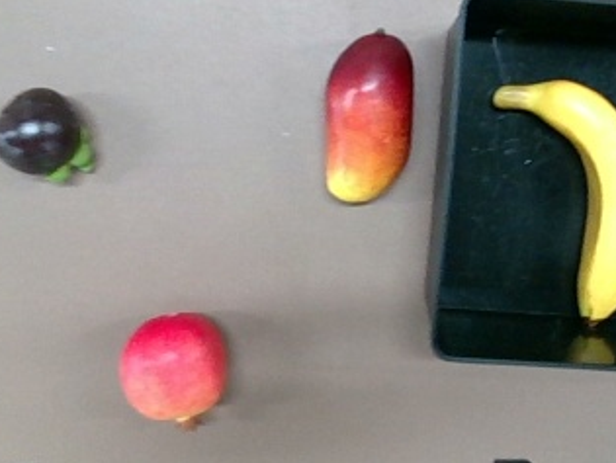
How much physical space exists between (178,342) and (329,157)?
0.169m

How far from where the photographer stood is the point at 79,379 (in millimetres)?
608

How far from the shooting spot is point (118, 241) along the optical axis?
58.8 centimetres

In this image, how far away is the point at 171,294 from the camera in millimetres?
594

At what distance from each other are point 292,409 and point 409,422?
0.094m

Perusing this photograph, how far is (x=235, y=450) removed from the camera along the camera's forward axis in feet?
2.022

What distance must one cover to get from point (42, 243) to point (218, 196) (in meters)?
0.142

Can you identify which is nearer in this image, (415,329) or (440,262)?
(440,262)

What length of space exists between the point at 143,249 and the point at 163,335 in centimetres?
7.9

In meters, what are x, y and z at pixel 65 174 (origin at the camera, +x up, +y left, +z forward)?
(0.043, 0.180, 0.565)

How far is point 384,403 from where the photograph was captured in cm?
60.9

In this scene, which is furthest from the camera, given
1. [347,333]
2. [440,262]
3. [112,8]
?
[347,333]

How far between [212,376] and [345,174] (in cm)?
17.3

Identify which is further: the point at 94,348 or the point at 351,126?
the point at 94,348

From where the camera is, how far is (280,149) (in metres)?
0.574

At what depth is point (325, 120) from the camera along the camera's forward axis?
0.537 metres

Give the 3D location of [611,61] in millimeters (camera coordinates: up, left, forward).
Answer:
(129, -230, 564)

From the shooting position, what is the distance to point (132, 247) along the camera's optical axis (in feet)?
1.930

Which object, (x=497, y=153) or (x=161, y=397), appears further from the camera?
(x=497, y=153)

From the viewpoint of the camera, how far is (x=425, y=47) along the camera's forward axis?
0.562m

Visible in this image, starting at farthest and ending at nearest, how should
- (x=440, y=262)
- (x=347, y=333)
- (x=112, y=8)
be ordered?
(x=347, y=333) > (x=112, y=8) > (x=440, y=262)

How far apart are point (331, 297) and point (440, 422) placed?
0.445 ft

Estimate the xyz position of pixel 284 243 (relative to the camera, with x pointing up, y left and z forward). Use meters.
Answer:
(-0.008, 0.018, 0.587)
